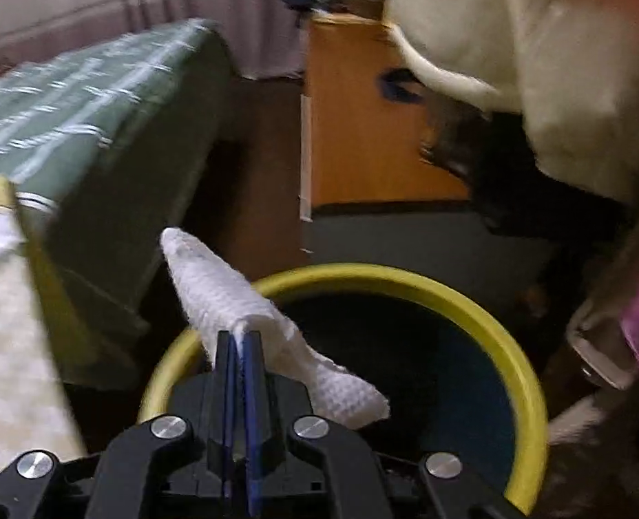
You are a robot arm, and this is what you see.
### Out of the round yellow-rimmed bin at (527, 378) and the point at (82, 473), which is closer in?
The point at (82, 473)

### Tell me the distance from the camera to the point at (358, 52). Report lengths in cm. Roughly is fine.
118 centimeters

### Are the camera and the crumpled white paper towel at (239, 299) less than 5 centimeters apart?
No

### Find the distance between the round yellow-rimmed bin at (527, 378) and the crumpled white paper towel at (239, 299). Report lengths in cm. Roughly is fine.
19 centimeters

